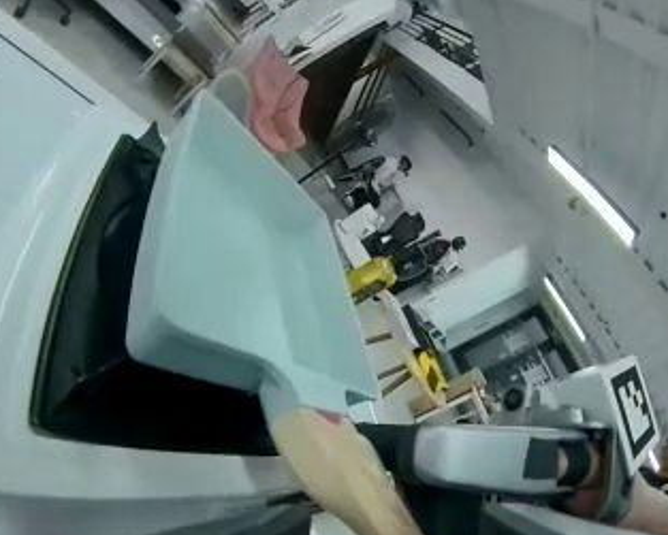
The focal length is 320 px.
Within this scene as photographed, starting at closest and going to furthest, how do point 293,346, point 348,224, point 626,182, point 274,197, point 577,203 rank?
point 293,346 → point 274,197 → point 348,224 → point 626,182 → point 577,203

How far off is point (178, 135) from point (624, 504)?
33.7 centimetres

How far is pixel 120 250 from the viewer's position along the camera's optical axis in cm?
17.8

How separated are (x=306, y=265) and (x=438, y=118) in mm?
5651

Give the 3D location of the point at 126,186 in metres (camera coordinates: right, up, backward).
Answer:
(-0.137, 0.058, -0.209)

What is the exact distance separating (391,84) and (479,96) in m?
1.811

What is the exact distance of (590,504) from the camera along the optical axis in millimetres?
102

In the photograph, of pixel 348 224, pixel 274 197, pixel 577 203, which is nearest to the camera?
pixel 274 197

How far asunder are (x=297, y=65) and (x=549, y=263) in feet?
15.357

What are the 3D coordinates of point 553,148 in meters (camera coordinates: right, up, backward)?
(1.882, 1.184, -2.511)

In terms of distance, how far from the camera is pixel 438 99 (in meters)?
5.182

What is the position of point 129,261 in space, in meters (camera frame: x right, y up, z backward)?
(-0.117, 0.008, -0.179)

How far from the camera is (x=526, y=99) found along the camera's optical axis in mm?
3235

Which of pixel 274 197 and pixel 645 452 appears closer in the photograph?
pixel 645 452

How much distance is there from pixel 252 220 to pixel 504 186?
504.3 cm

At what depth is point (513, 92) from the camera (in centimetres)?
343.7

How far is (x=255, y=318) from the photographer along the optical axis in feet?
0.677

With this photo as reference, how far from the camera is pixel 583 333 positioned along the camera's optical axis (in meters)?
3.786

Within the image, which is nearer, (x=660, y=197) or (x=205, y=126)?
(x=205, y=126)

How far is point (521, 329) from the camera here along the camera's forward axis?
4580 mm

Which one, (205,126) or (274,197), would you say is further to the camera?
(274,197)

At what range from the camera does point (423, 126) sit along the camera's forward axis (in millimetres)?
5078

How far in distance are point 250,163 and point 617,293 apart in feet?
14.384
